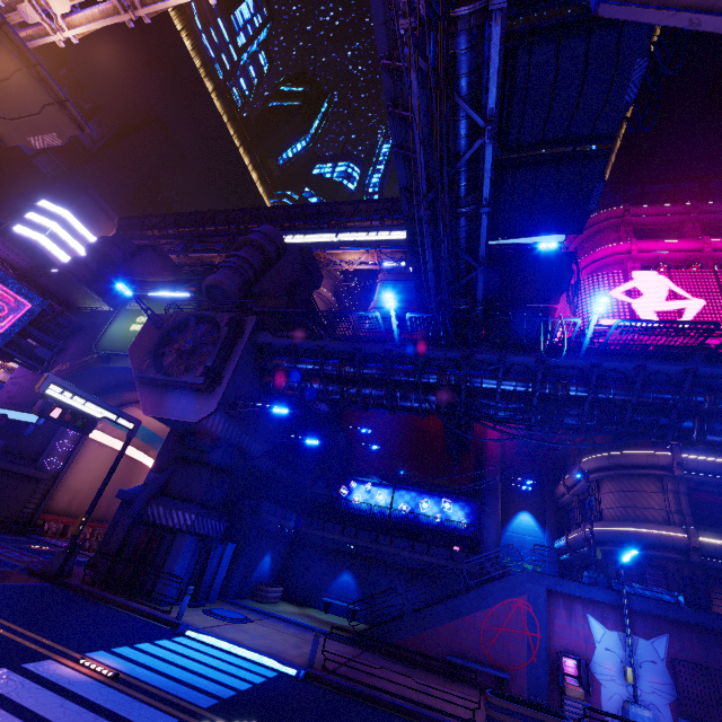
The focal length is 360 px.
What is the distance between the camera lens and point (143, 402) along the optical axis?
59.0ft

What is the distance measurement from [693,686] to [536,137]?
72.5 ft

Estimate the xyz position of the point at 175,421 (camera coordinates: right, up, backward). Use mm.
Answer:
(-8996, -2926, -17500)

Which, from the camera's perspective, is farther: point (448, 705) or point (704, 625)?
point (704, 625)

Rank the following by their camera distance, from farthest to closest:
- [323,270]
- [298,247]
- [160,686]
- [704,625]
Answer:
[323,270] → [298,247] → [704,625] → [160,686]

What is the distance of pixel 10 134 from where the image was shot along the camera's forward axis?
11.6 metres

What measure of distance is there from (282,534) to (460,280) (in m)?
20.3

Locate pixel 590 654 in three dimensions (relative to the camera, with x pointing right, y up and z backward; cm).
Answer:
(952, -1219, -1498)

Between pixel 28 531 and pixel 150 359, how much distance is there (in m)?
19.8

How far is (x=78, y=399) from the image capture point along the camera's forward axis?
1625 centimetres

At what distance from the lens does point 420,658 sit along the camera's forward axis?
16.0 m

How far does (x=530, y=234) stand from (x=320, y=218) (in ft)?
135

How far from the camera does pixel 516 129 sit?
14.0m

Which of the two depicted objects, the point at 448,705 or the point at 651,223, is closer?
the point at 448,705

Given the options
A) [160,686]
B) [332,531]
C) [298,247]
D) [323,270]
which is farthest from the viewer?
[323,270]

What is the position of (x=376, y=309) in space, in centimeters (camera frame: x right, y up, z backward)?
(191, 645, -4534)

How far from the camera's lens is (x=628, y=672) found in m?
13.9

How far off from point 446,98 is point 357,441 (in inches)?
1255

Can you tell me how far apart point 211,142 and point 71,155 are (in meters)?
26.4

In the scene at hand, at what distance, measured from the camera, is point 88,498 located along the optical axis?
3275cm

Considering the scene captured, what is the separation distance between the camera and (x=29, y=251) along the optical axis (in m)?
23.0

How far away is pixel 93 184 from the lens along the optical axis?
235 feet

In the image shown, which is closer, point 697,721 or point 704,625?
point 697,721
